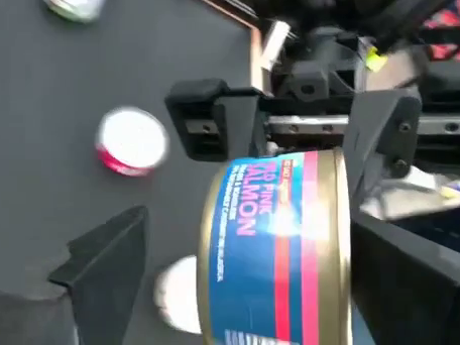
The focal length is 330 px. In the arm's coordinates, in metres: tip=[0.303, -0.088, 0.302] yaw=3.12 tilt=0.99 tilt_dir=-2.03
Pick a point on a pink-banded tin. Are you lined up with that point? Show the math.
Pink-banded tin: pixel (132, 139)
Going straight down, the gripper lands at: (235, 224)
Error right in the image ~ 0.042 m (as if seen from straight overhead; perspective puts the point's pixel left of the landing spot)
Error up in the image ~ 0.199 m
Image right, in the arm's axes = (cos(yaw), sin(yaw)) = (cos(3.12), sin(3.12)) = (-1.000, 0.022)
Image up, in the arm's axes = (-sin(yaw), cos(yaw)) = (-0.022, -1.000)
Move = error right * image right + error up * image up = 0.042 * (-1.000, 0.022) + 0.199 * (-0.022, -1.000) = (-0.046, -0.198) m
New position = tip + move = (0.303, -0.088) + (-0.046, -0.198) = (0.257, -0.286) m
Distance to move = sqrt((-0.046)**2 + (-0.198)**2) = 0.203 m
Lined up (within 0.02 m)? 0.203 >= 0.02, so no
